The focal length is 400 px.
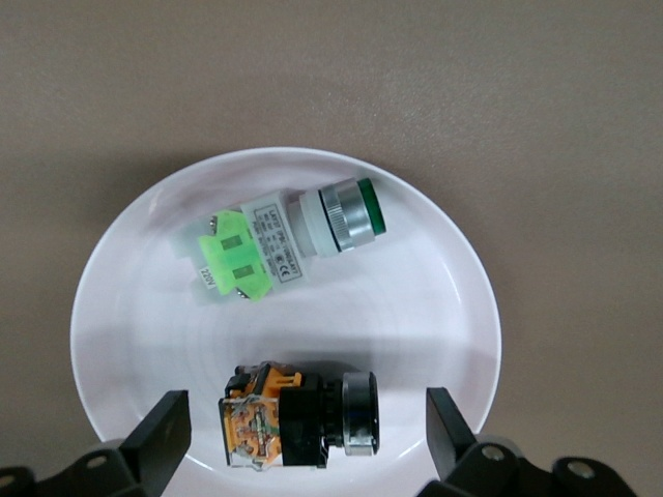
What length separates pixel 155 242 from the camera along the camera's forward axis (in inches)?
6.76

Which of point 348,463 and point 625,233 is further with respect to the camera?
point 348,463

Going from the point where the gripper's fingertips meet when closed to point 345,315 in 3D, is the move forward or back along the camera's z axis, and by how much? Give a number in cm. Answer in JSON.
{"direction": "forward", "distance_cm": 2.3}

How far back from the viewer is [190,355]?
19.0cm

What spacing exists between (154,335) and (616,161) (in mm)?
222

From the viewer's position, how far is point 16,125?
166mm

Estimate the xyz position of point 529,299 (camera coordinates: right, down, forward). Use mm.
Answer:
(93, 24, 189)

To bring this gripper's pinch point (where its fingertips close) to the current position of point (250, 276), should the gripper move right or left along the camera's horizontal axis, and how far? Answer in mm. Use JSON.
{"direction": "left", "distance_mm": 21}

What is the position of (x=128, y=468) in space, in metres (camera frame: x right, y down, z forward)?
(-0.054, 0.058, 0.105)

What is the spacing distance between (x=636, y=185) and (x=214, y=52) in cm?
19.1

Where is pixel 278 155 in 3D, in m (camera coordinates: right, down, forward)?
(-0.021, -0.036, 0.154)

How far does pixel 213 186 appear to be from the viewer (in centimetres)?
16.3

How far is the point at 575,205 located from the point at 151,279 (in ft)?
0.63

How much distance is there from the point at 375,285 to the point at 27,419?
18.6 cm

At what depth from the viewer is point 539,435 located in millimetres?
207

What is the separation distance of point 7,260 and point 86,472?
12.8 centimetres

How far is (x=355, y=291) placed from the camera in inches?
7.23

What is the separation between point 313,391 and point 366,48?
0.14m

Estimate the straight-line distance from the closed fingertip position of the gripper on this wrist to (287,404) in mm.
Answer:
13

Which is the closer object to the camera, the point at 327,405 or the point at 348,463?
the point at 327,405

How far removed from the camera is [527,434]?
20.6 cm

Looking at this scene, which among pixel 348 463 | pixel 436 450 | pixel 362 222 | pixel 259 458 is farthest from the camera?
pixel 348 463

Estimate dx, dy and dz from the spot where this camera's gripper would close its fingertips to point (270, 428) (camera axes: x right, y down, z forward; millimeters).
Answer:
(-16, 16, 6)

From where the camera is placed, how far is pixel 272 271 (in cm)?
15.2

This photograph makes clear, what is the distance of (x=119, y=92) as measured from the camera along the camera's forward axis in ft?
0.54

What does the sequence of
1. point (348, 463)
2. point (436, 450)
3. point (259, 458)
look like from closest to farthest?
1. point (436, 450)
2. point (259, 458)
3. point (348, 463)

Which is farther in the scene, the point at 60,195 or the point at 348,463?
the point at 348,463
